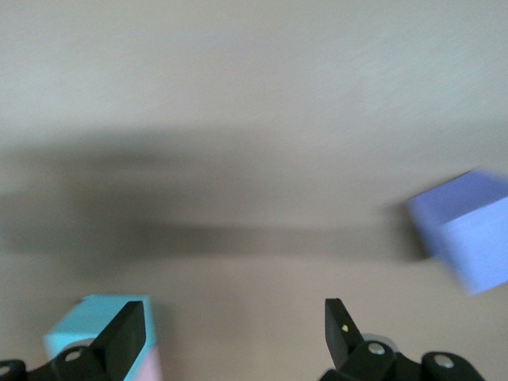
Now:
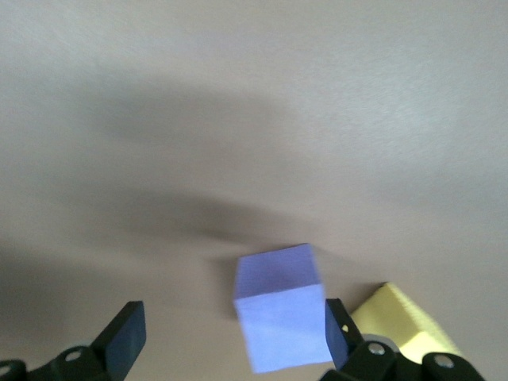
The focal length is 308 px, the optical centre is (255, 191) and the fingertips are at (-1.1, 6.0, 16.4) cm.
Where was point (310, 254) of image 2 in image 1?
[485, 176]
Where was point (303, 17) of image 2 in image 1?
out of view
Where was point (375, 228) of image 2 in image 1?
out of view
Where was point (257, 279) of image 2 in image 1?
[449, 206]
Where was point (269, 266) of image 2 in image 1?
[449, 195]
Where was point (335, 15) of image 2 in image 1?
out of view
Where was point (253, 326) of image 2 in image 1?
[465, 247]
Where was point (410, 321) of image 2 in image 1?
out of view
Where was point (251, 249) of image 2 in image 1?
[416, 190]
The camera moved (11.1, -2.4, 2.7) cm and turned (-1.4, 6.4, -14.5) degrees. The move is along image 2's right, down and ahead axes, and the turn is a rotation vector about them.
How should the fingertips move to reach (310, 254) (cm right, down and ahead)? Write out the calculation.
Same point in image 1: (485, 176)
Lens distortion: small
With the camera's turn undone = (485, 176) rotated by (1.4, -6.4, 14.5) degrees = (433, 220)
Parallax in x = 433 − 310 = 123 px
Pixels from centre = 433 − 255 = 178 px
Depth = (focal length × move right − pixels from centre × move ahead) ÷ parallax = (308 × 11.1 − 178 × 2.7) ÷ 123 = (3418.8 − 480.6) ÷ 123 = 2938.2 ÷ 123 = 23.9 cm
Right of the camera = (x − centre x) × depth ÷ focal length = (310 − 255) × 23.9 ÷ 308 = 4.3 cm
Down from the camera = (y − centre y) × depth ÷ focal length = (254 − 191) × 23.9 ÷ 308 = 4.9 cm
From the fingertips = (right, down, depth) − fingertips = (4.3, 4.9, 23.9) − (-1.1, 6.0, 16.4) = (5.4, -1.1, 7.5) cm
Would closing now pinch that exact spot? no
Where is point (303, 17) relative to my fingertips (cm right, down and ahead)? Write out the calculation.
Same point in image 1: out of view, so can't triangulate
Estimated depth ≈ 20.6 cm
Right of the camera ≈ 3.2 cm
Down from the camera ≈ -11.8 cm
From the fingertips = (right, down, depth) − fingertips = (3.2, -11.8, 20.6) − (-1.1, 6.0, 16.4) = (4.3, -17.8, 4.2) cm
Would closing now pinch that exact spot? no
